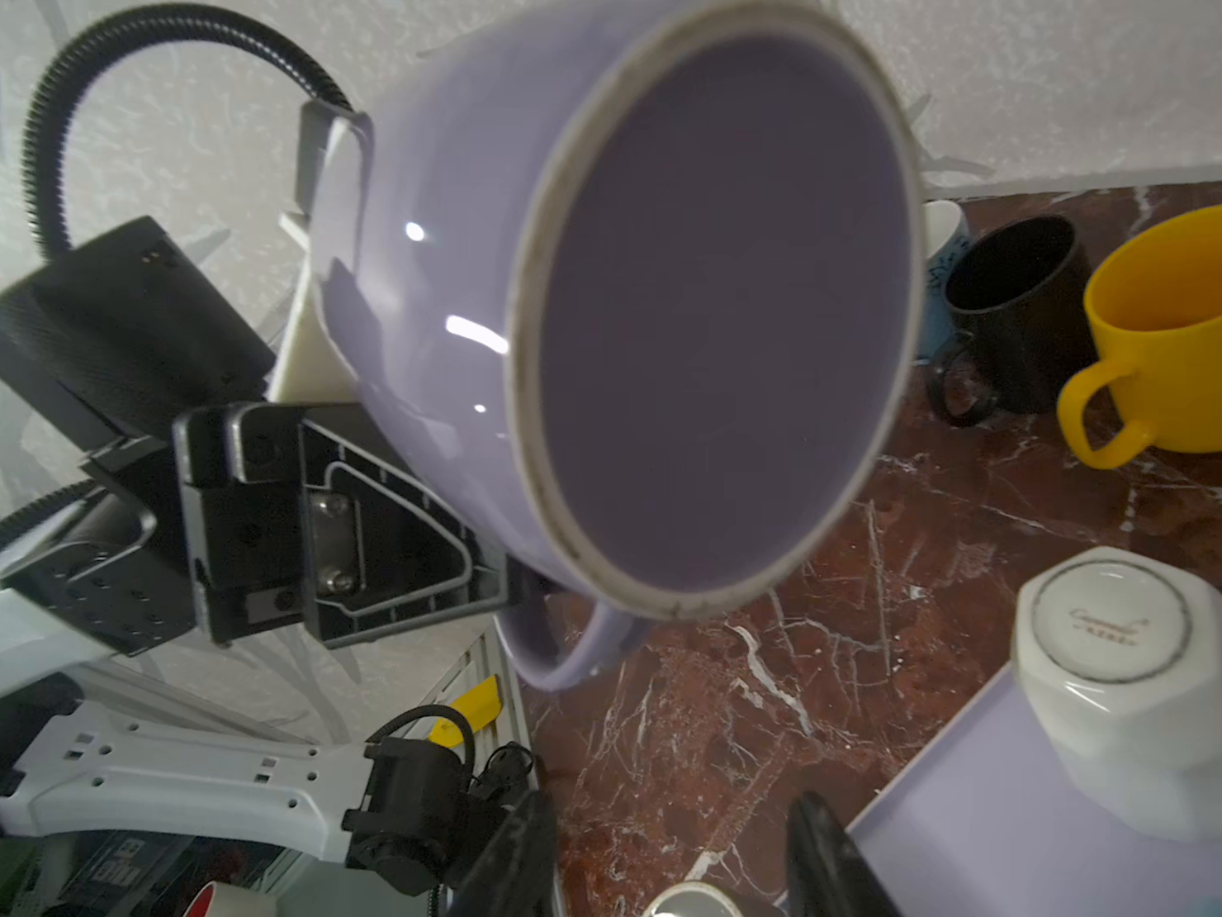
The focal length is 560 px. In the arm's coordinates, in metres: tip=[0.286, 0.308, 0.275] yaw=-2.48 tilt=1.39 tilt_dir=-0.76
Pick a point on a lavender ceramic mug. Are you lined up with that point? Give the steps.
Lavender ceramic mug: at (509, 277)
Where the gripper would land, going straight down: below the image
Offset right in the image ≈ 0.039 m
Offset up in the image ≈ 0.016 m
Image right, in the arm's axes = (cos(yaw), sin(yaw)) = (cos(-2.48), sin(-2.48)) = (-0.789, -0.614)
Image up, in the arm's axes = (-sin(yaw), cos(yaw)) = (0.614, -0.789)
Move = offset right × image right + offset up × image up = 0.039 × (-0.789, -0.614) + 0.016 × (0.614, -0.789) = (-0.021, -0.037) m
Target = tip + move = (0.286, 0.308) + (-0.021, -0.037) = (0.265, 0.271) m
Distance to move = √((-0.021)² + (-0.037)²) = 0.043 m
Lined up (within 0.02 m)? 0.043 ≥ 0.02, so no
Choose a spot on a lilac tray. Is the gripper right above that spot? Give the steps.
Lilac tray: at (1026, 886)
Where the gripper would land, going straight down: below the image
Offset right in the image ≈ 0.010 m
Offset up in the image ≈ 0.048 m
Image right, in the arm's axes = (cos(yaw), sin(yaw)) = (cos(-2.48), sin(-2.48)) = (-0.789, -0.614)
Image up, in the arm's axes = (-sin(yaw), cos(yaw)) = (0.614, -0.789)
Move = offset right × image right + offset up × image up = 0.010 × (-0.789, -0.614) + 0.048 × (0.614, -0.789) = (0.022, -0.044) m
Target = tip + move = (0.286, 0.308) + (0.022, -0.044) = (0.308, 0.264) m
Distance to move = √(0.022² + (-0.044)²) = 0.049 m
Lined up (within 0.02 m)? 0.049 ≥ 0.02, so no
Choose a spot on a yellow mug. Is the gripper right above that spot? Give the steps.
Yellow mug: at (1203, 294)
Where the gripper would land, going straight down: below the image
Offset right in the image ≈ 0.227 m
Offset up in the image ≈ 0.262 m
Image right, in the arm's axes = (cos(yaw), sin(yaw)) = (cos(-2.48), sin(-2.48)) = (-0.789, -0.614)
Image up, in the arm's axes = (-sin(yaw), cos(yaw)) = (0.614, -0.789)
Move = offset right × image right + offset up × image up = 0.227 × (-0.789, -0.614) + 0.262 × (0.614, -0.789) = (-0.018, -0.346) m
Target = tip + move = (0.286, 0.308) + (-0.018, -0.346) = (0.268, -0.038) m
Distance to move = √((-0.018)² + (-0.346)²) = 0.346 m
Lined up (within 0.02 m)? 0.346 ≥ 0.02, so no
